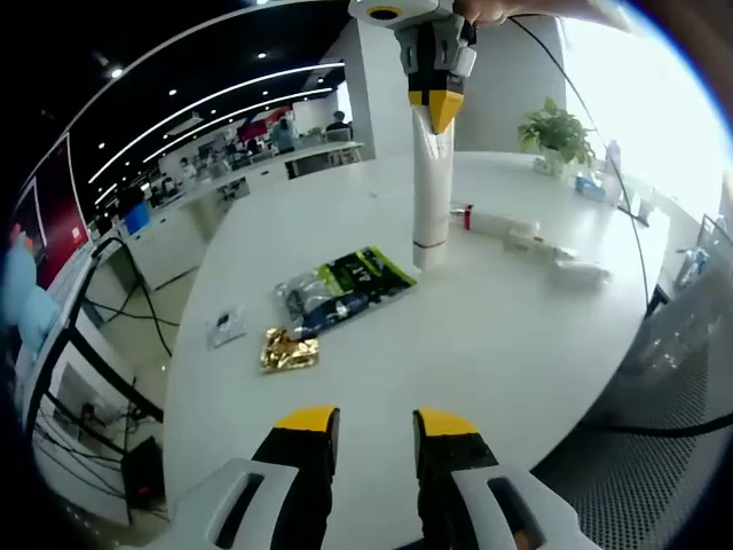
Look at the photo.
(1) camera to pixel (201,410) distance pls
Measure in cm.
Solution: 18.3 cm
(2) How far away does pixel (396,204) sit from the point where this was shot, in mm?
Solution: 501 mm
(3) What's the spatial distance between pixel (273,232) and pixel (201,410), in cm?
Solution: 40.2 cm
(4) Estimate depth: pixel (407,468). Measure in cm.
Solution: 14.2 cm
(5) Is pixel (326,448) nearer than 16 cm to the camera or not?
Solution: yes
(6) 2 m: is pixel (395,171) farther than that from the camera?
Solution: no
